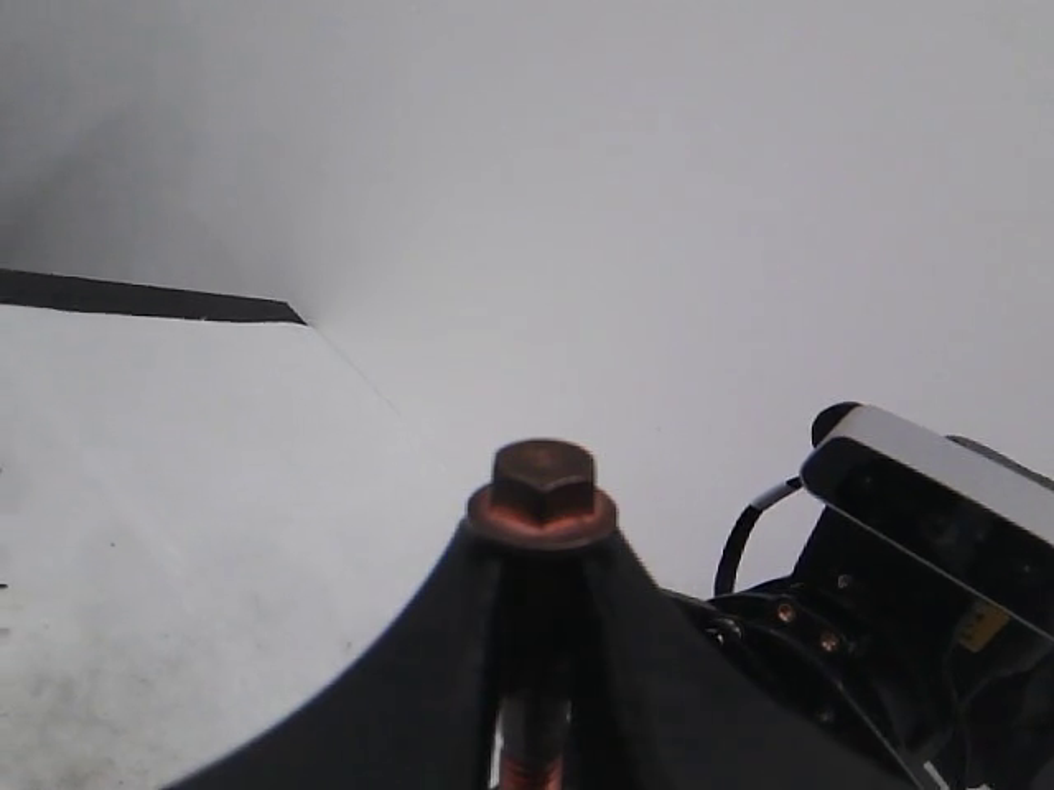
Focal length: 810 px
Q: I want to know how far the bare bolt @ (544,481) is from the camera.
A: About 9.8 cm.
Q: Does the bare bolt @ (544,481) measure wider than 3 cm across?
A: No.
